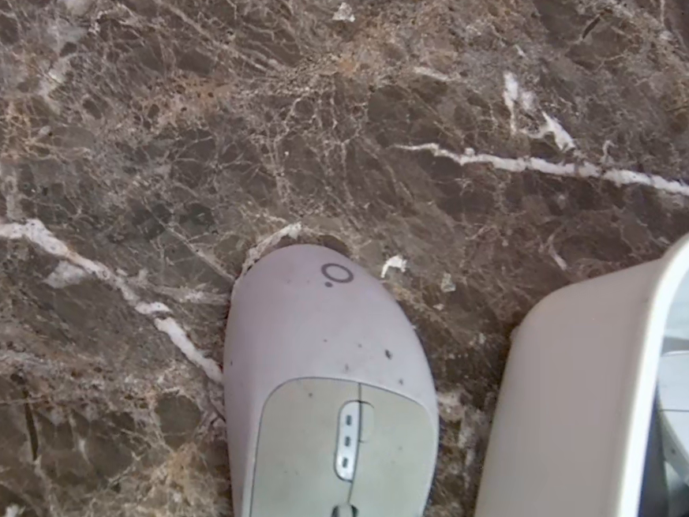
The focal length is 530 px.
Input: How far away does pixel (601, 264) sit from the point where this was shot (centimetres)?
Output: 28.0 centimetres
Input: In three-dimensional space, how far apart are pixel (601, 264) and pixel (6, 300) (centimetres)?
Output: 25.1 centimetres
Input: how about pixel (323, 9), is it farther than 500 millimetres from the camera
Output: no
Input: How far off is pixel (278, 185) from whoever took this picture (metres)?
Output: 0.208 metres
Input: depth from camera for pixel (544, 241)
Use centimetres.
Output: 26.7 centimetres
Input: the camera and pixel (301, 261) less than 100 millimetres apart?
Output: no
